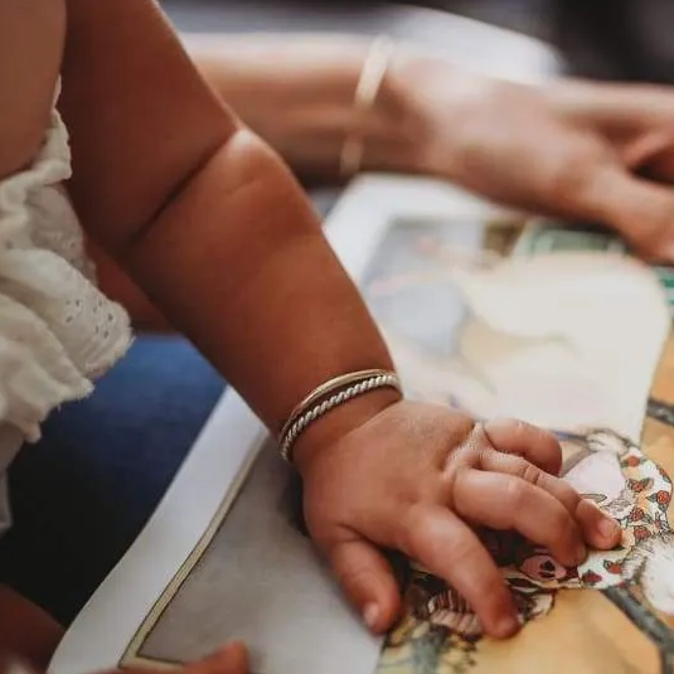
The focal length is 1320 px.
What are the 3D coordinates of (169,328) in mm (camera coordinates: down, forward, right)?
(-4, 658, -82)

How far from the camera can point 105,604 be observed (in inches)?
19.2

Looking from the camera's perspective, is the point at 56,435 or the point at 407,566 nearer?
the point at 407,566

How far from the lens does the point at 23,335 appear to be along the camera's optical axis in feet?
1.52

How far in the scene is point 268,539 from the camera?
51 cm

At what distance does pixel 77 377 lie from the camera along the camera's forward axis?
1.59 ft

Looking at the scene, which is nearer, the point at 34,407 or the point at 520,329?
the point at 34,407

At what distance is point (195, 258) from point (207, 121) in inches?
2.3

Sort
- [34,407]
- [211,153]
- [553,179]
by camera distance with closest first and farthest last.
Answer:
[34,407], [211,153], [553,179]

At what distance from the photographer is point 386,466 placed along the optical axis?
1.61ft

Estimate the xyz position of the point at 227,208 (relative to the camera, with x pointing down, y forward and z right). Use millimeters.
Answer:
(-52, 540, -44)

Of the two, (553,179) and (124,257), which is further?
(553,179)

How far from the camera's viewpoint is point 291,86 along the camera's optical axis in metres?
0.74

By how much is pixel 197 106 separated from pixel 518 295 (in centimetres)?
18

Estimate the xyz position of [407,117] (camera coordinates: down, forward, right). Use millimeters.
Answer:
(-121, 728, 39)

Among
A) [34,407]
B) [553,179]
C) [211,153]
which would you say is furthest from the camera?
[553,179]

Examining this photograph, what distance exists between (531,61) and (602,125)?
0.62ft

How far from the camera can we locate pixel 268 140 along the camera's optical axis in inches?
29.1

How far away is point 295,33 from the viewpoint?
925 mm

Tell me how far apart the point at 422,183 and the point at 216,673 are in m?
0.35

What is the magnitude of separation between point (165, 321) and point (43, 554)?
0.49 ft

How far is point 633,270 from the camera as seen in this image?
63 cm

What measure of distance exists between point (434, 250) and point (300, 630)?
257 millimetres
